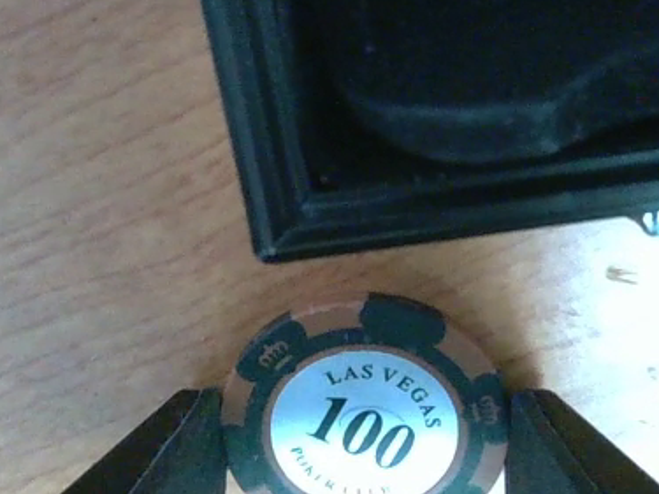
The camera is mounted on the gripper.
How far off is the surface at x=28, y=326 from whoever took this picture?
About 3.8 inches.
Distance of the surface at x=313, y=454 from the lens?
About 3.8 inches.
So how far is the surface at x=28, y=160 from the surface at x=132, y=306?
About 0.9 inches.
